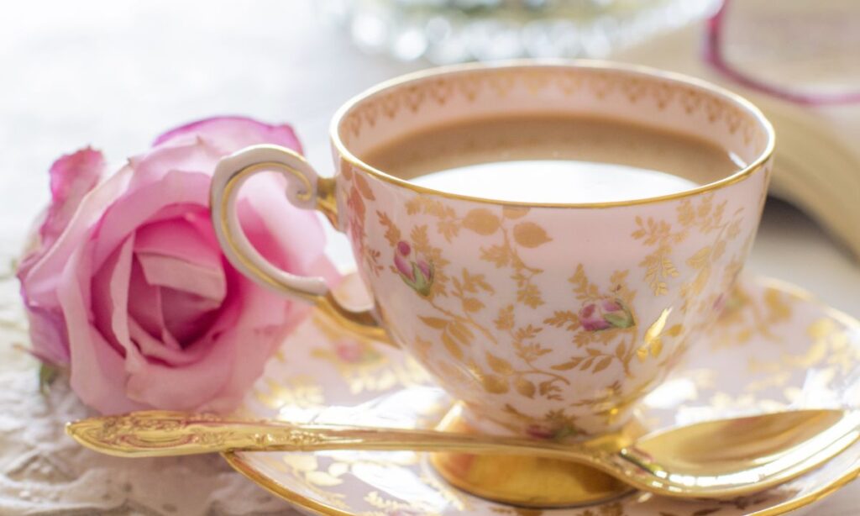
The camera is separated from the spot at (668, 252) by 26 cm.
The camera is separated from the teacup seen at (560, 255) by 26 cm.
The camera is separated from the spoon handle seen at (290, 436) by 28 cm.
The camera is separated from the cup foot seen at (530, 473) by 28 cm.
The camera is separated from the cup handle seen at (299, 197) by 29 cm.
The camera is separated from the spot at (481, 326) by 27 cm.
